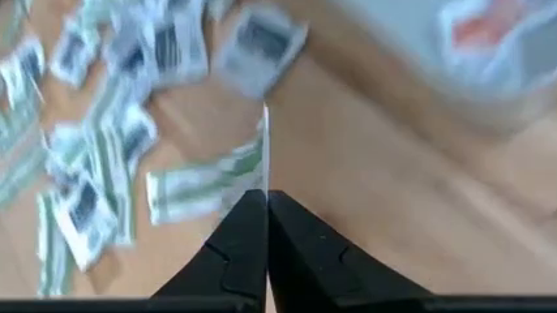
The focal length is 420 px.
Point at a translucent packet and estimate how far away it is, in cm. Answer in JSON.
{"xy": [264, 46], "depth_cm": 26.7}
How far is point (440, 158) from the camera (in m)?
0.20
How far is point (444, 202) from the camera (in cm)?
19.8
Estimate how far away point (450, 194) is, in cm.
19.7
